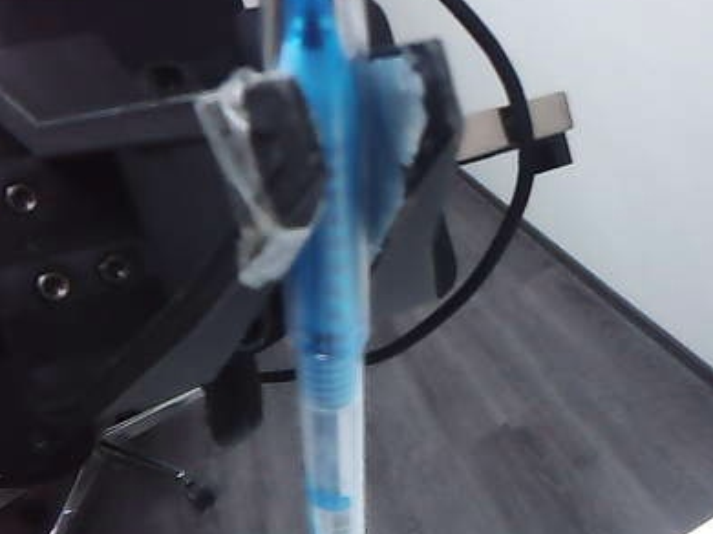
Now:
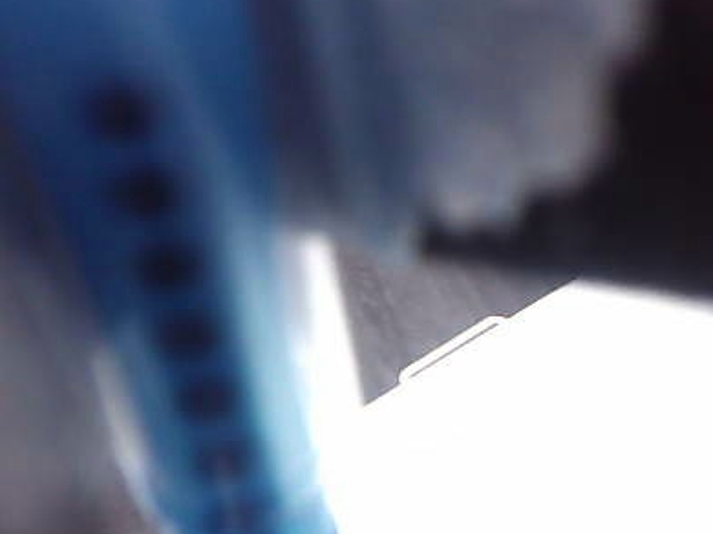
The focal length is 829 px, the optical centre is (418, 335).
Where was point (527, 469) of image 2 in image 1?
out of view
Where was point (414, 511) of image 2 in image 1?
out of view
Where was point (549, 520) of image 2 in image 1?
out of view
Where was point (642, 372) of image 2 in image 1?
out of view
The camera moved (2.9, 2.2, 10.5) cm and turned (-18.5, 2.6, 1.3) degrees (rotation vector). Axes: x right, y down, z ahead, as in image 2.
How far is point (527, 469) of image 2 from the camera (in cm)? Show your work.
Match in image 1: out of view, so can't triangulate
Depth by eye: about 49.8 cm
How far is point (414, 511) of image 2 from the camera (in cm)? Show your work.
Match in image 1: out of view, so can't triangulate
Depth by eye: about 51.4 cm
